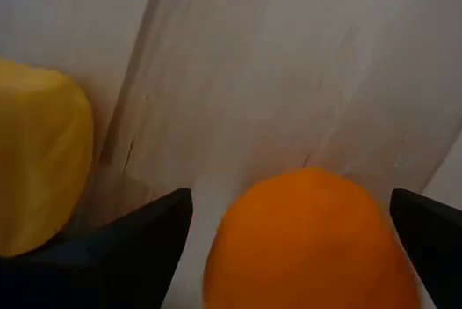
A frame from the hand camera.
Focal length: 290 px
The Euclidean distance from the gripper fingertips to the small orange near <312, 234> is 0.9 in.
